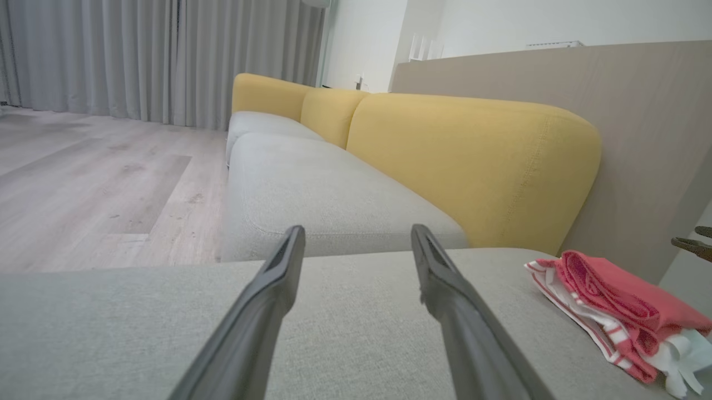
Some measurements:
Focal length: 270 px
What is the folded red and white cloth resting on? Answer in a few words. A grey cushioned surface
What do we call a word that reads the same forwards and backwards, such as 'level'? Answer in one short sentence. It is called a palindrome.
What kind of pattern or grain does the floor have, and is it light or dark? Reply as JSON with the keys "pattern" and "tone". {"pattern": "wood grain planks", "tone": "light"}
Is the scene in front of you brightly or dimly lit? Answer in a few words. Brightly lit
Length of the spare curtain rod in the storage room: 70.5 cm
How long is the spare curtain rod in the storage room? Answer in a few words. 70.5 cm
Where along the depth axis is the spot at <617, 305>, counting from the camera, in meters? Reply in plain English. About 0.275 m from the camera.
